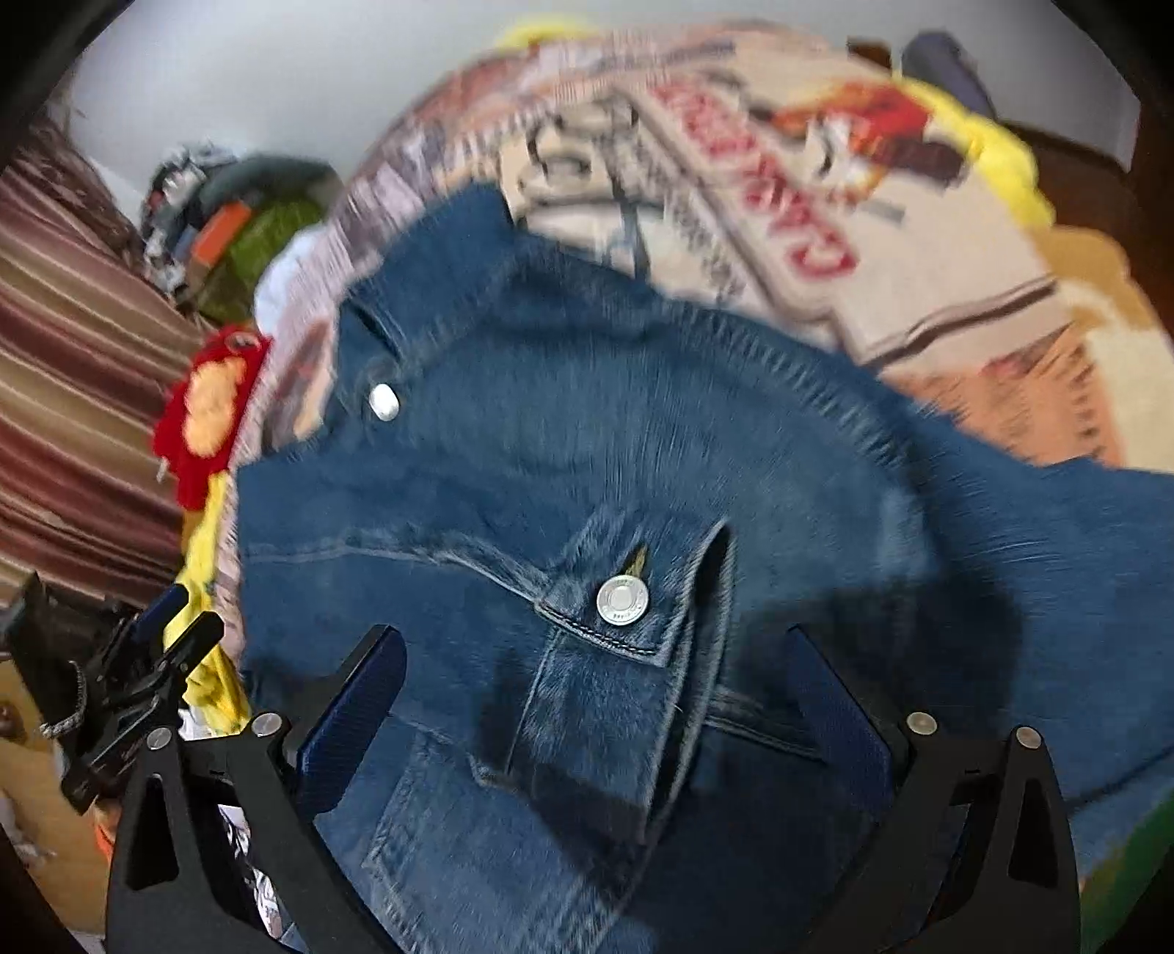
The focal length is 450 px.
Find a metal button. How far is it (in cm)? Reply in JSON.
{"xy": [622, 601], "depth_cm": 15.4}
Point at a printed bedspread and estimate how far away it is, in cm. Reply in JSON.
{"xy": [843, 205], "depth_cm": 17.9}
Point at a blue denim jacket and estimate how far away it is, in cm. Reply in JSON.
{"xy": [587, 456], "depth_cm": 18.3}
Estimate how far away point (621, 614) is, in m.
0.153
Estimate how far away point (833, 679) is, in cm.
8.2
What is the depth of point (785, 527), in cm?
14.1
